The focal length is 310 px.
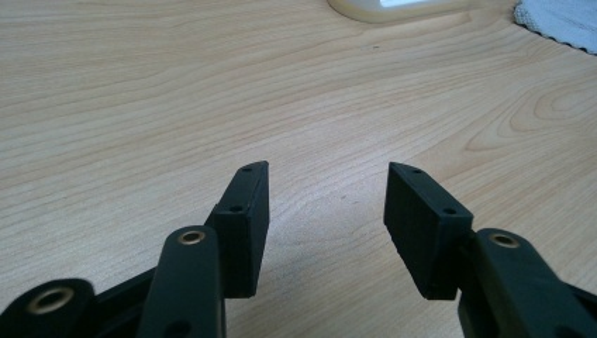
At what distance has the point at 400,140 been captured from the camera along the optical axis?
0.18 meters

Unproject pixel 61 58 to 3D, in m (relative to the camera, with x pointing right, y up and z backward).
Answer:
(-0.143, 0.067, -0.183)

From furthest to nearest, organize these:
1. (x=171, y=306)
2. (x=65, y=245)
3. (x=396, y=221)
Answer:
(x=65, y=245)
(x=396, y=221)
(x=171, y=306)

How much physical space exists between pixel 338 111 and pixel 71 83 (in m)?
0.15

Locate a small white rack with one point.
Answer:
(394, 7)

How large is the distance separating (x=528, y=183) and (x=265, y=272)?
15.9cm

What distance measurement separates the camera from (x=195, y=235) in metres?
0.07

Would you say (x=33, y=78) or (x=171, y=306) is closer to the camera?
(x=171, y=306)

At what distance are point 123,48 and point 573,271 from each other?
28.2 centimetres

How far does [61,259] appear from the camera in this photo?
11.7 centimetres

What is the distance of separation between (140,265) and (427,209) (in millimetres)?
109

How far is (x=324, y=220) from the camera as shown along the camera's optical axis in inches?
5.66

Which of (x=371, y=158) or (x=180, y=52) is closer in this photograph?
(x=371, y=158)

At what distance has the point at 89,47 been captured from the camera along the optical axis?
7.59 inches

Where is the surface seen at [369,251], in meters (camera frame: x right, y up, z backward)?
(0.032, -0.037, -0.138)

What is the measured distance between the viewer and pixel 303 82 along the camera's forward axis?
20.1 cm

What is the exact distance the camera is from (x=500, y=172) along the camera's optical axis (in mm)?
178

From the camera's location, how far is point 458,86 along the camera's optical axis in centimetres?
22.3
